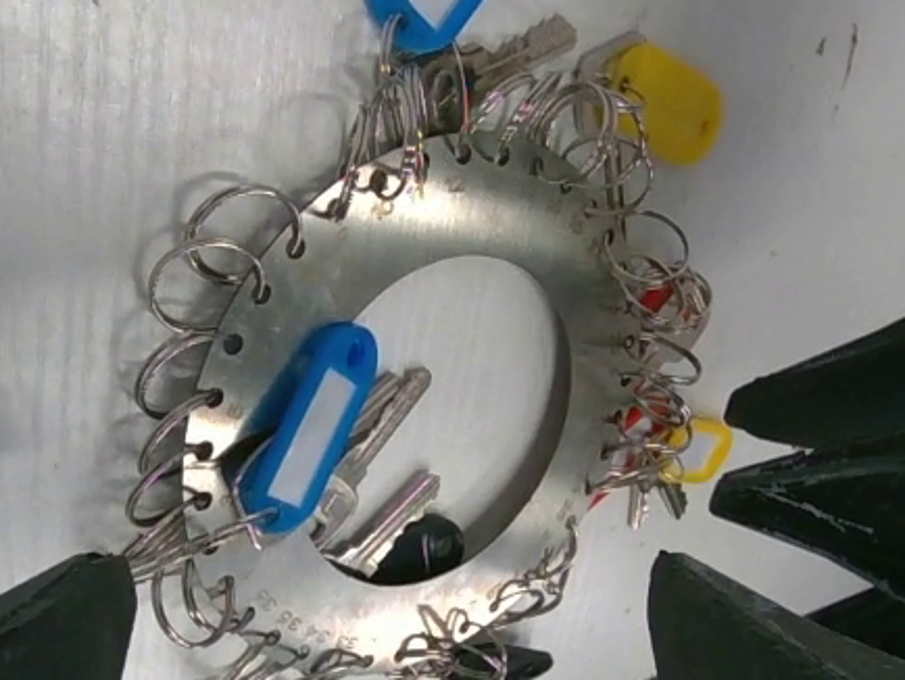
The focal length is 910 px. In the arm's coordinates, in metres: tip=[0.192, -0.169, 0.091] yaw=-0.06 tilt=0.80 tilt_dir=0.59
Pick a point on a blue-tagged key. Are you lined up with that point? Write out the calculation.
Blue-tagged key: at (324, 386)
Spot straight below the gripper: (201, 445)
Error right in the picture ~ 0.026 m
Error up in the picture ~ 0.010 m
Picture right, in the arm's axes = (cos(yaw), sin(yaw)) = (cos(-0.06), sin(-0.06)) = (0.998, -0.060)
Picture up, in the arm's axes = (-sin(yaw), cos(yaw)) = (0.060, 0.998)
Move = error right * picture right + error up * picture up = 0.026 * (0.998, -0.060) + 0.010 * (0.060, 0.998) = (0.027, 0.008) m
New position = tip + move = (0.192, -0.169) + (0.027, 0.008) = (0.219, -0.161) m
Length of the move = sqrt(0.027**2 + 0.008**2) = 0.028 m
Lined up (within 0.02 m)? 0.028 >= 0.02, so no
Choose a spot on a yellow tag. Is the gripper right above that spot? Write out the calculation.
Yellow tag: at (685, 103)
Spot straight below the gripper: (201, 445)
Error right in the picture ~ 0.147 m
Error up in the picture ~ 0.064 m
Picture right, in the arm's axes = (cos(yaw), sin(yaw)) = (cos(-0.06), sin(-0.06)) = (0.998, -0.060)
Picture up, in the arm's axes = (-sin(yaw), cos(yaw)) = (0.060, 0.998)
Move = error right * picture right + error up * picture up = 0.147 * (0.998, -0.060) + 0.064 * (0.060, 0.998) = (0.151, 0.055) m
New position = tip + move = (0.192, -0.169) + (0.151, 0.055) = (0.343, -0.114) m
Length of the move = sqrt(0.151**2 + 0.055**2) = 0.161 m
Lined up (within 0.02 m)? 0.161 >= 0.02, so no
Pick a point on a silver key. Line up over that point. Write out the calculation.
Silver key: at (359, 553)
Spot straight below the gripper: (201, 445)
Error right in the picture ~ 0.045 m
Error up in the picture ~ -0.045 m
Picture right, in the arm's axes = (cos(yaw), sin(yaw)) = (cos(-0.06), sin(-0.06)) = (0.998, -0.060)
Picture up, in the arm's axes = (-sin(yaw), cos(yaw)) = (0.060, 0.998)
Move = error right * picture right + error up * picture up = 0.045 * (0.998, -0.060) + (-0.045) * (0.060, 0.998) = (0.042, -0.048) m
New position = tip + move = (0.192, -0.169) + (0.042, -0.048) = (0.234, -0.217) m
Length of the move = sqrt(0.042**2 + (-0.048)**2) = 0.064 m
Lined up before moving (within 0.02 m)? 0.064 >= 0.02, so no
